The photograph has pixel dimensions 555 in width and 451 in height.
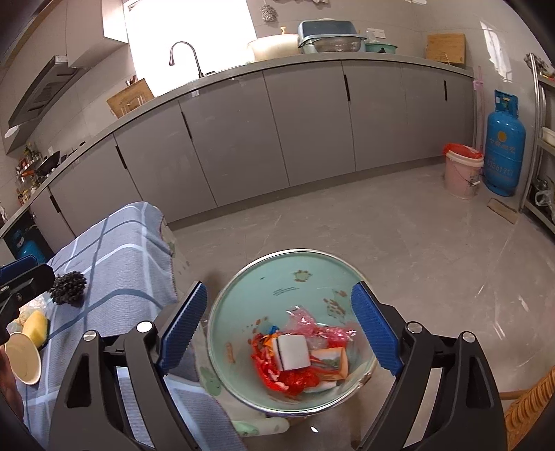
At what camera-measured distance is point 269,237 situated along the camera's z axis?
1010 mm

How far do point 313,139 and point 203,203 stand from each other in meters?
0.698

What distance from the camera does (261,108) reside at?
35.93 inches

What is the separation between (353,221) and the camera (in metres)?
0.959

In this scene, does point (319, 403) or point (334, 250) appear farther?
point (334, 250)

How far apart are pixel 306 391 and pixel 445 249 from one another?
2.566 feet

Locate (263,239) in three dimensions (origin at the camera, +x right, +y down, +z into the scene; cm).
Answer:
(-6.7, 5.2, 100.5)

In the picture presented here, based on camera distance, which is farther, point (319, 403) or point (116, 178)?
point (116, 178)

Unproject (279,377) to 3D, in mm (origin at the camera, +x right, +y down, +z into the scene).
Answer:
(2, 219, 257)

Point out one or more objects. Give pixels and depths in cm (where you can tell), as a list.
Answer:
- pale green bin (242, 288): 30.4 cm
- yellow sponge (34, 328)
- white sponge (294, 352): 29.1 cm
- paper cup (22, 357)

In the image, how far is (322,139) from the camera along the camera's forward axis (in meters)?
1.042

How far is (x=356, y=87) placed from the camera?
0.885m

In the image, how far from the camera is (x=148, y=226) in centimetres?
38.0

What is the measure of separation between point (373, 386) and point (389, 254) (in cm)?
50.9

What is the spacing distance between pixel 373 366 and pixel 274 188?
3.538ft

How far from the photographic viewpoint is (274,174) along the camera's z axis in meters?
1.126

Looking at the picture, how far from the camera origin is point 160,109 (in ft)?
2.687

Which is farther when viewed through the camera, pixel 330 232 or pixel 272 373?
pixel 330 232
